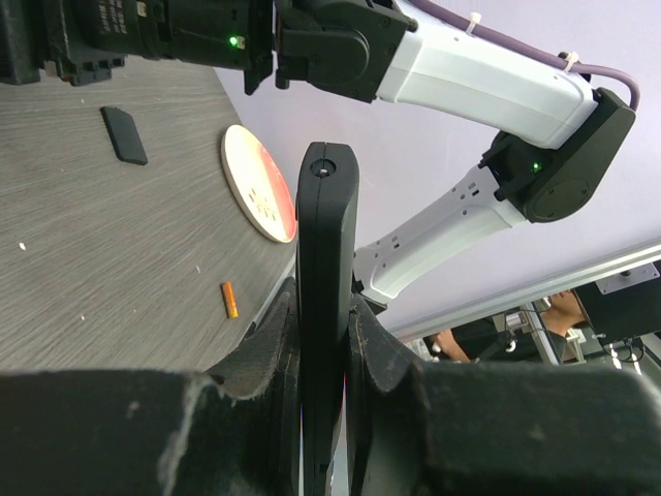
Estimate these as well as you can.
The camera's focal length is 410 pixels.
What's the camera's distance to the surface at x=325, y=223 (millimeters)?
Around 83 mm
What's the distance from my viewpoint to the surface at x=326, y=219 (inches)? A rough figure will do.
Around 3 in
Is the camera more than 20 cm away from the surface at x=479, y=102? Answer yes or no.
Yes
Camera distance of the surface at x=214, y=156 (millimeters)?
Around 579 mm
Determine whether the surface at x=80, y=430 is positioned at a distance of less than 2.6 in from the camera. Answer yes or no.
Yes
